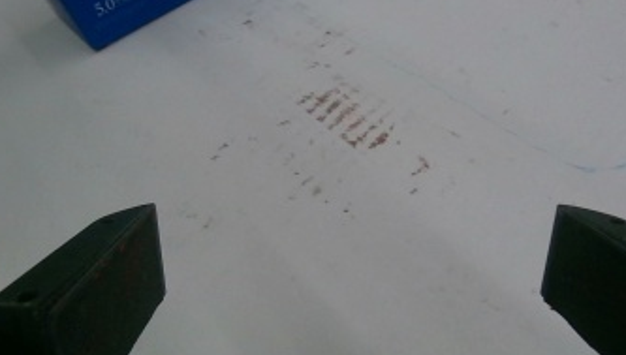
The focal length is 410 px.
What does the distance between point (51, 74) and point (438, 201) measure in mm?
342

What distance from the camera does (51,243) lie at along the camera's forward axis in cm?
25.1

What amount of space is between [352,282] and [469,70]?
18.2 centimetres

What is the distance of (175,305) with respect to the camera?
216 mm

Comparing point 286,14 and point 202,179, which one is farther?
point 286,14

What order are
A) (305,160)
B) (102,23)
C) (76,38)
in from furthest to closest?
1. (76,38)
2. (102,23)
3. (305,160)

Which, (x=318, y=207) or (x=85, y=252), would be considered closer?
(x=85, y=252)

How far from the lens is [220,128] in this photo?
0.292 meters

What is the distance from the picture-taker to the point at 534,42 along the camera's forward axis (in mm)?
306

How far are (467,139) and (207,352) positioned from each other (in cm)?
19.6

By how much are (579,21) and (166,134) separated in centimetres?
32.2

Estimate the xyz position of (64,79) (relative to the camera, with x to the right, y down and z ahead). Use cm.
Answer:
(-21.2, -8.4, 35.1)

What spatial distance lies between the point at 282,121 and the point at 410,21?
14.4 cm

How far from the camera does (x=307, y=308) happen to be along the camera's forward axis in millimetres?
206

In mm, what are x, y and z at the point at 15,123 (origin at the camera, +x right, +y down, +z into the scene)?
(-237, -43, 326)

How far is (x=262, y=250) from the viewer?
229 millimetres

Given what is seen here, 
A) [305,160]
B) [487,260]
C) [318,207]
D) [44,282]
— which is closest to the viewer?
[44,282]

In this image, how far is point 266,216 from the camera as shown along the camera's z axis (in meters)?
0.243

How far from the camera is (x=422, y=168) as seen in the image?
0.821ft

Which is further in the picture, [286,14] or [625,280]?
[286,14]

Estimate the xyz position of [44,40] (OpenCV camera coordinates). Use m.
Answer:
(-0.258, -0.132, 0.395)

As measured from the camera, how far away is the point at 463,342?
7.39 inches

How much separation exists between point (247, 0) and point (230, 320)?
30.2 cm
